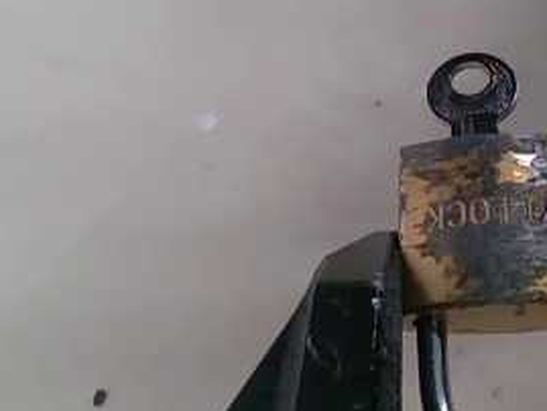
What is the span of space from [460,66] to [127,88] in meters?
0.117

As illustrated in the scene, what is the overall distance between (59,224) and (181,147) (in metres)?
0.031

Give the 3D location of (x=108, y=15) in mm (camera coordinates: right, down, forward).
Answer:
(-43, -51, 224)

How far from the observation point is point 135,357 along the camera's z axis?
161mm

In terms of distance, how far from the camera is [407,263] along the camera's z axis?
0.094m

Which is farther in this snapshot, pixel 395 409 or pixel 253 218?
pixel 253 218

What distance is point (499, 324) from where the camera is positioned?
3.72 inches

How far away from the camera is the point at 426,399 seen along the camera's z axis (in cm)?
9.3

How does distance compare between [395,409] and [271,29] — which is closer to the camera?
[395,409]

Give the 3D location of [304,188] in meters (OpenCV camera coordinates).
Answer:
(0.007, -0.004, 0.175)

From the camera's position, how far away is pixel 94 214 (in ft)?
0.604

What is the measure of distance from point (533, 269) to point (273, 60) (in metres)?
0.125

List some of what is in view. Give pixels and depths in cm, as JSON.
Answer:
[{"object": "brass padlock", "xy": [495, 228], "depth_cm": 8.9}, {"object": "key", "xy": [470, 96], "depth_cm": 10.4}]

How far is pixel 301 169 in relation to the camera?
17.8cm

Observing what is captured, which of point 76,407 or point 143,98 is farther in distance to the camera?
point 143,98

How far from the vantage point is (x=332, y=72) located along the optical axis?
7.62 inches

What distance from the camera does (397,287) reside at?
0.091m

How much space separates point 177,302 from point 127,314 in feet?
0.034
